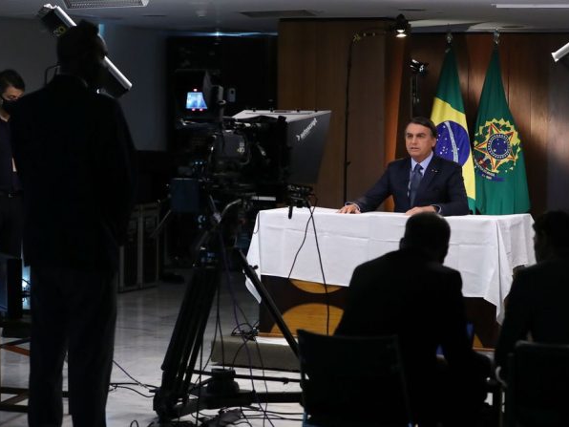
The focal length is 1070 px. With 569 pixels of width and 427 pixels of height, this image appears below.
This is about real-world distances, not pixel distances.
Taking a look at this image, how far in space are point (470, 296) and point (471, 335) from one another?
6.17 ft

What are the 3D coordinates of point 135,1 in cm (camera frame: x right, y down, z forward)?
(-101, -144, 725)

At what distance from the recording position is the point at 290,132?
15.6 feet

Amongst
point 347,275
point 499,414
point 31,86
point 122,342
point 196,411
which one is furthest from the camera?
point 31,86

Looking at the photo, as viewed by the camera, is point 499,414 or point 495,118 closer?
point 499,414

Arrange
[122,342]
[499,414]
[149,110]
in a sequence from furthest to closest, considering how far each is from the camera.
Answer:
[149,110], [122,342], [499,414]

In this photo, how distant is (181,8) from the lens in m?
8.63

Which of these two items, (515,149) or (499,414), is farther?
(515,149)

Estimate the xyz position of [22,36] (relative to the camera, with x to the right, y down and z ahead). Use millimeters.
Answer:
(-2360, -1590, 9633)

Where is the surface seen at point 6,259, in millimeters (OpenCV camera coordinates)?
(-1247, 205, 4793)

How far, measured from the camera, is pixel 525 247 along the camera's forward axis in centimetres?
600

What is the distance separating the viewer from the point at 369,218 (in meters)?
5.87

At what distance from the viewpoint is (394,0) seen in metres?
7.83

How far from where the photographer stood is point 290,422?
5.16 metres

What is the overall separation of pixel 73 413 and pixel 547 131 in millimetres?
8024

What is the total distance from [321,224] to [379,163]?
3155 millimetres

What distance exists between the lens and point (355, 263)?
595cm

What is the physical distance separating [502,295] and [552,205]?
558cm

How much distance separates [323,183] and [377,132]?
0.64 metres

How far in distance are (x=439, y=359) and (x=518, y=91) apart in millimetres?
7421

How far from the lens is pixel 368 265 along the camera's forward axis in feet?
12.2

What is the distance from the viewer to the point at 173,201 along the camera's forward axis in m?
4.50

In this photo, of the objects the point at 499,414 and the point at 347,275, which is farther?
the point at 347,275
